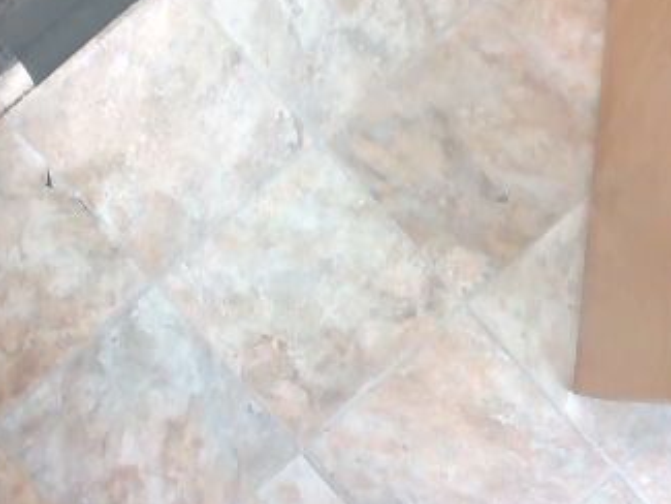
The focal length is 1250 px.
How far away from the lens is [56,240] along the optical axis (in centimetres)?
110.9

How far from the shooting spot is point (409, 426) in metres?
1.101

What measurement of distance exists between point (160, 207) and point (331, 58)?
0.672 ft

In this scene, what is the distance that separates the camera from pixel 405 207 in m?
1.119

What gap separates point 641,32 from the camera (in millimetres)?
1021

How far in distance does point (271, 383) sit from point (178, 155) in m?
0.220

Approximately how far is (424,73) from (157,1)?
0.820ft

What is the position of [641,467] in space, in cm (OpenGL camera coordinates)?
(26.5, -18.8, -110.2)

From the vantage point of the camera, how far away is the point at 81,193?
1.113 metres

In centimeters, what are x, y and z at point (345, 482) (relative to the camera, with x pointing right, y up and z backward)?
(0.9, -20.1, -109.6)

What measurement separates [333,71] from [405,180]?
0.119 m

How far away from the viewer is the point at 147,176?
1.116 m

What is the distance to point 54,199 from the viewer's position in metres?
1.112

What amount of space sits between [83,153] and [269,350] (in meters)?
0.242

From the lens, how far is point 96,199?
111.3 cm

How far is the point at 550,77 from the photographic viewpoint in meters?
1.134

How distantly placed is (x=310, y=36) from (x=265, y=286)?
0.757 ft

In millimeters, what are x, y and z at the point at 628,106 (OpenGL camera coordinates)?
(240, 119, -1031)
